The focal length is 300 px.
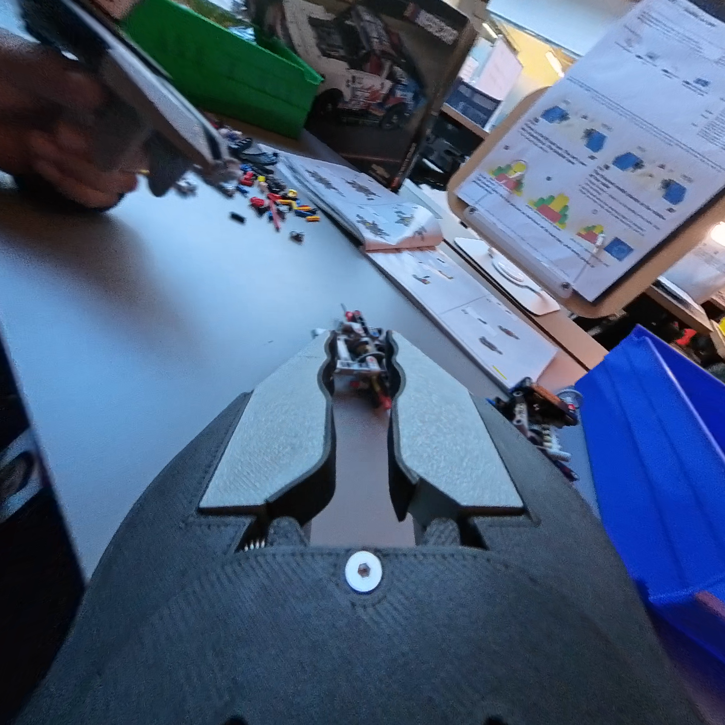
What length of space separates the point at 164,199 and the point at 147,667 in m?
0.357

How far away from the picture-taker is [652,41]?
0.463 meters

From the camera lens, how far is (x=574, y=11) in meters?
4.704

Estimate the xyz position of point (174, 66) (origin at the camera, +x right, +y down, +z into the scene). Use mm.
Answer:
(-261, -411, 422)

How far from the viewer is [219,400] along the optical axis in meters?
0.186

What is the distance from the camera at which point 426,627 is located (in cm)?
4.4

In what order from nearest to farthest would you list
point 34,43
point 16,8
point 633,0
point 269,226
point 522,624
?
point 522,624, point 34,43, point 269,226, point 16,8, point 633,0

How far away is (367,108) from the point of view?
22.92 inches

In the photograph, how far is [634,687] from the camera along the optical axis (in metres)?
0.039

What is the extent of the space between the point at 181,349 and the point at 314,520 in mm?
135

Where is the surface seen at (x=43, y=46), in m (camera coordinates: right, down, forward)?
(-0.173, -0.172, 0.165)

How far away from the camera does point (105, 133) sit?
0.171m

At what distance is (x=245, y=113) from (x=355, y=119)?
213 millimetres

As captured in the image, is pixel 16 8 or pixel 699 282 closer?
pixel 16 8

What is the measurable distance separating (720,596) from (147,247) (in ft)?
1.540

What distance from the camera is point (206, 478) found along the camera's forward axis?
69 millimetres

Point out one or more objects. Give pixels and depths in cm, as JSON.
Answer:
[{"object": "stand", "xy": [612, 157], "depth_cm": 45.4}, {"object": "green bin", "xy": [223, 67], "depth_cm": 44.5}, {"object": "picture box", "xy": [376, 82], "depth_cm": 55.5}]

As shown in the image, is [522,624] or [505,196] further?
[505,196]
